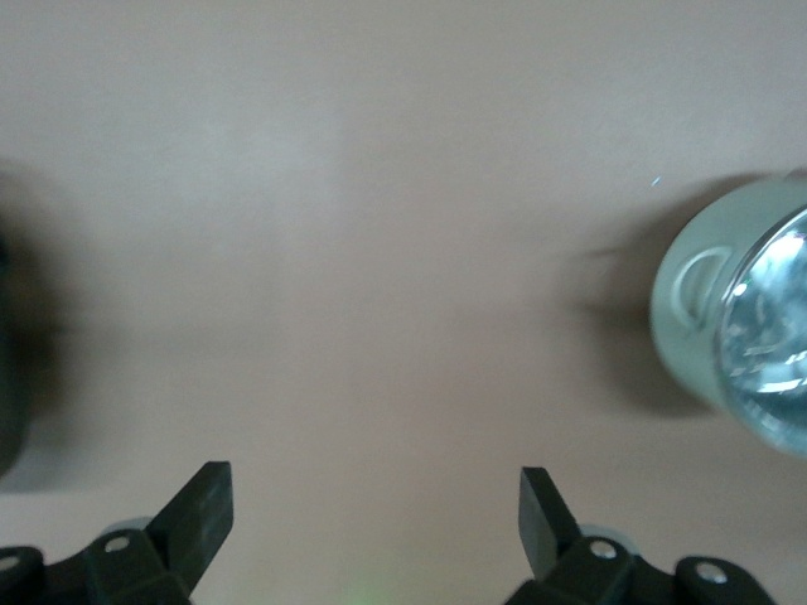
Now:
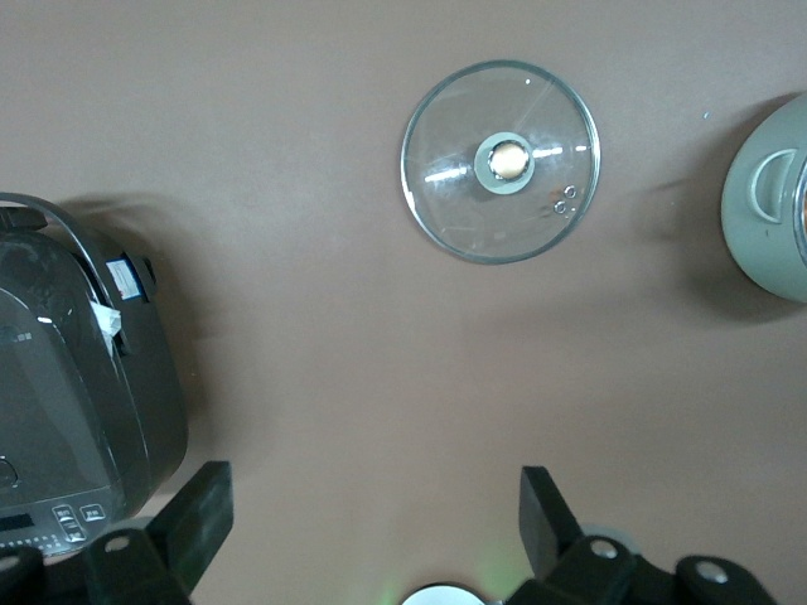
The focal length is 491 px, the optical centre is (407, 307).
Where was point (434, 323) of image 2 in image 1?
[319, 359]
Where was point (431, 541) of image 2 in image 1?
[289, 585]
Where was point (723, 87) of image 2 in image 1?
[678, 154]
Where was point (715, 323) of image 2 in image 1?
[627, 409]
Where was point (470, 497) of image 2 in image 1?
[337, 547]
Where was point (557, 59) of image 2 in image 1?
[499, 88]
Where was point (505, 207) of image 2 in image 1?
[415, 245]
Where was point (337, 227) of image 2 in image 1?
[223, 235]
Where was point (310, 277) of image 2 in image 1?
[187, 286]
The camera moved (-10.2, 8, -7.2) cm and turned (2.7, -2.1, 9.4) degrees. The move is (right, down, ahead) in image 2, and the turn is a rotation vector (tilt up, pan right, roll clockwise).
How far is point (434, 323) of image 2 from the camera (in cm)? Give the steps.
Match in image 1: (319, 359)
Lens distortion: small
With the camera's turn undone = (319, 359) rotated by (-2.7, 2.1, -9.4) degrees = (348, 394)
Parallax in x = 348 - 434 = -86 px
Pixels from centre = 348 - 407 = -59 px
Depth = (focal length × move right - pixels from centre × move ahead) / parallax = (491 × (-10.2) - (-59) × (-7.2)) / (-86) = (-5008.2 - 424.8) / (-86) = -5433 / (-86) = 63.2 cm
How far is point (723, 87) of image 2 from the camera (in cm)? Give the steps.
Match in image 1: (678, 154)
Lens distortion: small
With the camera's turn undone = (678, 154) rotated by (-2.7, 2.1, -9.4) degrees = (670, 133)
Parallax in x = 670 - 723 = -53 px
Pixels from centre = 670 - 407 = 263 px
Depth = (focal length × move right - pixels from centre × move ahead) / parallax = (491 × (-10.2) - 263 × (-7.2)) / (-53) = (-5008.2 - (-1893.6)) / (-53) = -3114.6 / (-53) = 58.8 cm
